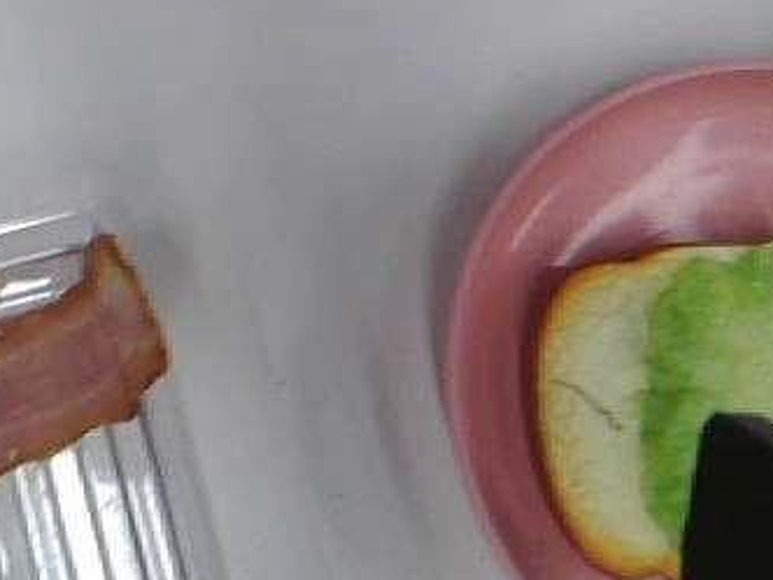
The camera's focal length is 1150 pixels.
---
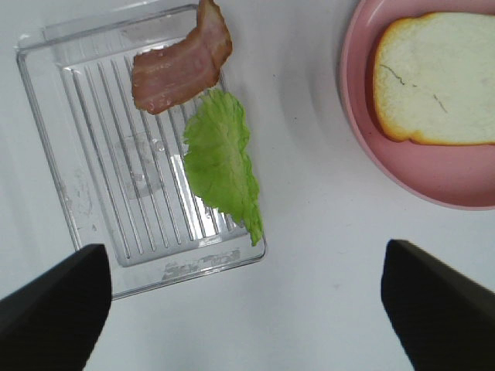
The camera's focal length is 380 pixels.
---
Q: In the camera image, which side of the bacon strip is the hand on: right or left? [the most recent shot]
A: right
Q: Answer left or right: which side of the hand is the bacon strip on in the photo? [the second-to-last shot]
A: left
